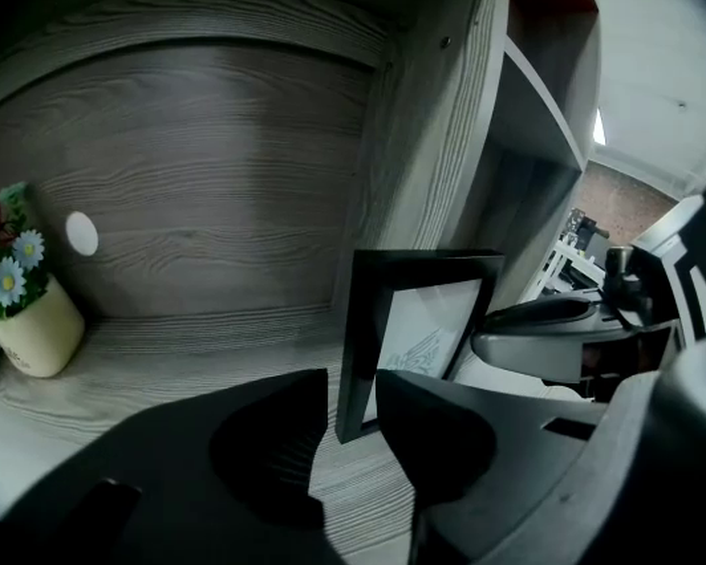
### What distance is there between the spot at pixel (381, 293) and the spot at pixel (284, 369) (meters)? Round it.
0.15 m.

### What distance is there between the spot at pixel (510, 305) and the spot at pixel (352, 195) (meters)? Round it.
0.30 m.

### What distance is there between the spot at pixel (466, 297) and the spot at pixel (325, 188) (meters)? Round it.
0.16 m.

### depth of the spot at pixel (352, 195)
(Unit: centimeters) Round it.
20 cm.

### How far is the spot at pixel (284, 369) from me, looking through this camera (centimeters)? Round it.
19 cm.

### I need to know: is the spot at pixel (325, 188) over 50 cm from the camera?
No.

